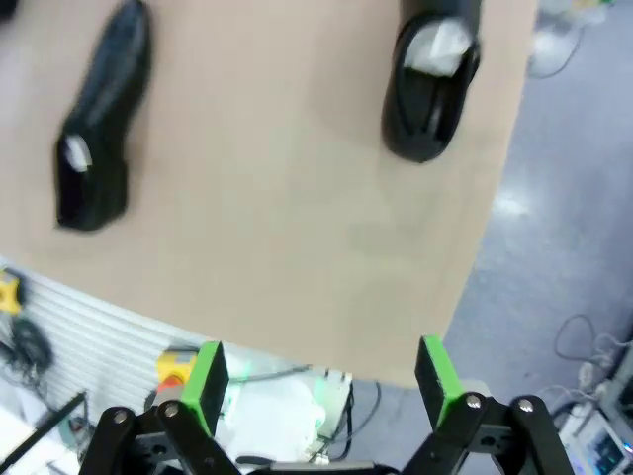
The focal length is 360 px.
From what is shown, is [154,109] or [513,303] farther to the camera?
[513,303]

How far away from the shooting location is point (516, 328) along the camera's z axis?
4.427 feet

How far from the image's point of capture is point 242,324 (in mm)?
436

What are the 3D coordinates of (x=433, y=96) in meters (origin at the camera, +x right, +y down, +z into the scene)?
(0.112, -0.143, 0.312)

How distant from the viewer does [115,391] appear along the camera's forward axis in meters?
0.678

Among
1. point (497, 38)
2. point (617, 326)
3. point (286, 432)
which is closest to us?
point (497, 38)

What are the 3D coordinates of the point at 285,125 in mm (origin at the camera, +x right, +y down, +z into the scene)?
(-32, -126, 363)

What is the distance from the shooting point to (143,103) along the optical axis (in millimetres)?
365

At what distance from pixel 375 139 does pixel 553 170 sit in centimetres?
118.2

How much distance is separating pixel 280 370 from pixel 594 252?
1.428 metres

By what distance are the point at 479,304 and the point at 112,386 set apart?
1.291 meters

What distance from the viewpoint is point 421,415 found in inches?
57.79

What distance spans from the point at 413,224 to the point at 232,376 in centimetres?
42.1

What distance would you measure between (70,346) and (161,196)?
538mm

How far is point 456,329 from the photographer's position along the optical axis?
136.4cm

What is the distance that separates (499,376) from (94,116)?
1710 mm

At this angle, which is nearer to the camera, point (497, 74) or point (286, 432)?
point (497, 74)

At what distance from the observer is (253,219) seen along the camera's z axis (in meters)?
0.395

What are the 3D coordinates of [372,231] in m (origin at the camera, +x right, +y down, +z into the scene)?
(0.061, -0.016, 0.388)

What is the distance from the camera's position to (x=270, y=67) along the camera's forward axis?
34.5cm

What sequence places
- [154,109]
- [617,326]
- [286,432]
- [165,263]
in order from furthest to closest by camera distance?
[617,326] → [286,432] → [165,263] → [154,109]

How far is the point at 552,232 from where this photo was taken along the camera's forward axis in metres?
1.222
